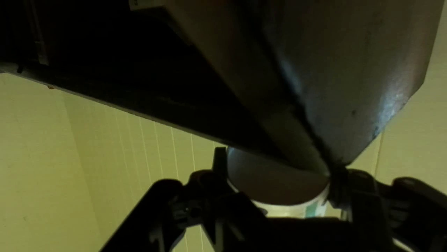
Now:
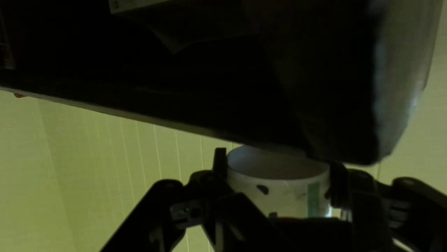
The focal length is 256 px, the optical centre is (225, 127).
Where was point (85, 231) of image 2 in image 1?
[105, 206]
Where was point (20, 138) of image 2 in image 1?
[44, 119]
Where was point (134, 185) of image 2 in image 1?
[151, 165]
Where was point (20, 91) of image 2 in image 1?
[53, 85]
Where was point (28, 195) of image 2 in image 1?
[54, 171]
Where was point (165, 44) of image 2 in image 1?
[180, 36]
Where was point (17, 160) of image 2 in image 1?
[42, 139]
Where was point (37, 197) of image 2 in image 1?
[61, 173]
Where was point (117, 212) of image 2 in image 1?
[134, 189]
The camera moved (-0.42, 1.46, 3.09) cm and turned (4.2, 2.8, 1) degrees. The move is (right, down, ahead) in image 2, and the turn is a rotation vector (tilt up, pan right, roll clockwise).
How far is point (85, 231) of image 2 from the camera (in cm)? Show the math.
In image 1: (105, 206)
Lens distortion: small
With the camera's turn undone = (105, 206) rotated by (-4.2, -2.8, -1) degrees = (88, 232)
Disparity in x = 88 - 85 = 3 px, too small to triangulate
Estimated depth ~ 119.4 cm
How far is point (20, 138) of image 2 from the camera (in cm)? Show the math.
In image 1: (44, 119)
Lens distortion: small
With the camera's turn undone = (44, 119) rotated by (-4.2, -2.8, -1) degrees = (24, 141)
Disparity in x = 24 - 20 = 4 px, too small to triangulate
Estimated depth ~ 111.2 cm
